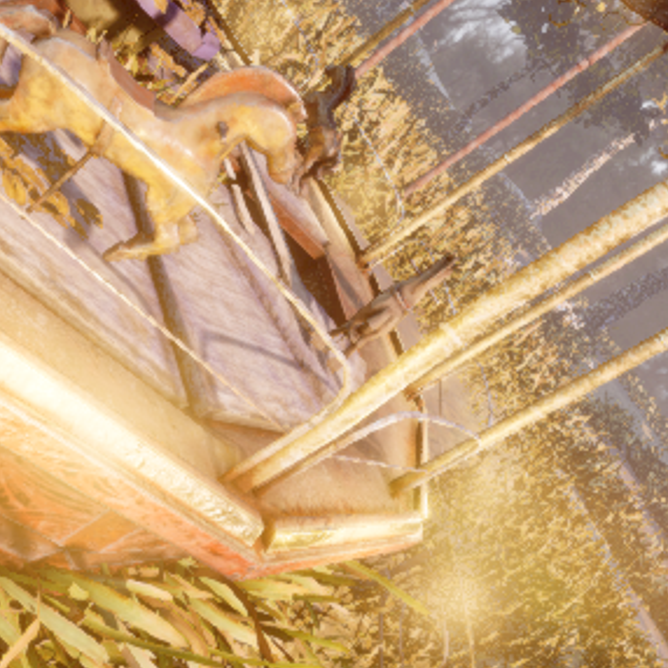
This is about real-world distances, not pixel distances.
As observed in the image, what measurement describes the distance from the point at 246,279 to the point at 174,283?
3.71 feet

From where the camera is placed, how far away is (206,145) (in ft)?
8.62

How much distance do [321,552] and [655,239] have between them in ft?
13.0

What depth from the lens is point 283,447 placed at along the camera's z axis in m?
2.70

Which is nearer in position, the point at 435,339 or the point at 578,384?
the point at 435,339

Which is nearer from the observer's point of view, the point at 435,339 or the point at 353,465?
the point at 435,339

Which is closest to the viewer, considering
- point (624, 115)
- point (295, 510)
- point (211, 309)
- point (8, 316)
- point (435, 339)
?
point (8, 316)

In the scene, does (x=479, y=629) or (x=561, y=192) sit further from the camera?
(x=561, y=192)

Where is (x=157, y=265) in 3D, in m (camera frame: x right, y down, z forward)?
(-0.85, -0.30, 3.62)

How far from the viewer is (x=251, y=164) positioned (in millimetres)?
6404

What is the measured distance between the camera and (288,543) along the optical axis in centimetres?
279

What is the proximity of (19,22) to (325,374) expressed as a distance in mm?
2965

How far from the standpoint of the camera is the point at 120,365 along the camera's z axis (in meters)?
2.56

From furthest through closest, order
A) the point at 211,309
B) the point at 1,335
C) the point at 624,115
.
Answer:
the point at 624,115, the point at 211,309, the point at 1,335

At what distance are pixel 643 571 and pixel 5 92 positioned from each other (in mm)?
16825

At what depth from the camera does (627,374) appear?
167 feet

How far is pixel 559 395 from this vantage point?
4.24 m

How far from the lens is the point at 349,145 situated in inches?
548

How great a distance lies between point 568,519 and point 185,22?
9021 millimetres

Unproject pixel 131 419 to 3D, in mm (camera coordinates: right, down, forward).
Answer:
(-674, 291, 2415)

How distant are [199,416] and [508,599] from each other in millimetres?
6307

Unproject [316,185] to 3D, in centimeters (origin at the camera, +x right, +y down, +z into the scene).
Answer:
(-23, -149, 839)

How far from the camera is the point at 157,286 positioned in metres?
3.55
